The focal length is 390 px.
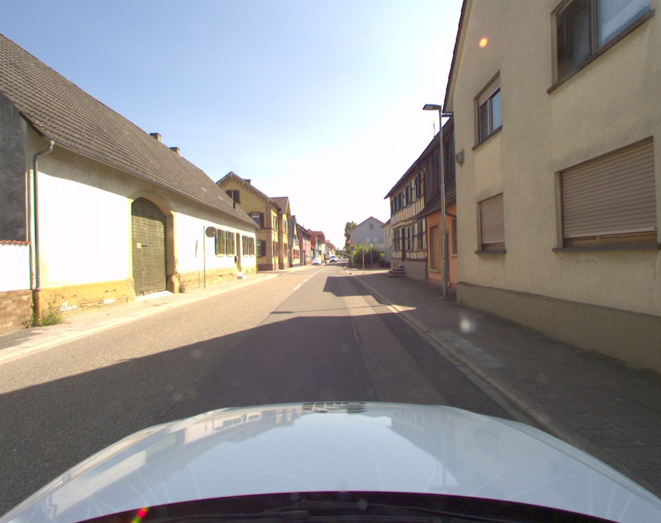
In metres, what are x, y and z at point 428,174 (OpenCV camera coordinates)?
(4.95, -4.34, 19.78)

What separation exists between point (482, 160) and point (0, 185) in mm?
11379

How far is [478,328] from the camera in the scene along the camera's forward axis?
7732 millimetres

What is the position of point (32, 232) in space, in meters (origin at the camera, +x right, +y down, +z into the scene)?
(-6.93, -0.66, 9.05)

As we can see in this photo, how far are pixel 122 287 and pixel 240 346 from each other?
318 inches

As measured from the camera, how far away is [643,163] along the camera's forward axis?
4.82 meters

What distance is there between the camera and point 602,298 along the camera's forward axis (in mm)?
5488

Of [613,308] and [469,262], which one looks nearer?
[613,308]

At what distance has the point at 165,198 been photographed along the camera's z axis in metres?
16.4

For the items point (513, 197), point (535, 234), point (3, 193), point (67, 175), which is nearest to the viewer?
point (535, 234)

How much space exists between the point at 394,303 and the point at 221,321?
213 inches

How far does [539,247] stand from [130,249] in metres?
12.5

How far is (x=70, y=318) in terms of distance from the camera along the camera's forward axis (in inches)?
402

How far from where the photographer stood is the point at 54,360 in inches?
244

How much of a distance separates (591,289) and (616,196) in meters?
1.35

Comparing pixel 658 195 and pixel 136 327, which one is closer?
pixel 658 195

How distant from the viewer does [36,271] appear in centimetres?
908

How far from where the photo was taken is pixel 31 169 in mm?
9045

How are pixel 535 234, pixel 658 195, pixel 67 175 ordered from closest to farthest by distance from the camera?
pixel 658 195, pixel 535 234, pixel 67 175

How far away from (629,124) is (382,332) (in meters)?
5.01

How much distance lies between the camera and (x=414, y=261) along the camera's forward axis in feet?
76.2

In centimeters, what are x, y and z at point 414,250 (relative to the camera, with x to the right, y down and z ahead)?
(505, -65, 2359)

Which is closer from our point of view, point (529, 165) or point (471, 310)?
point (529, 165)
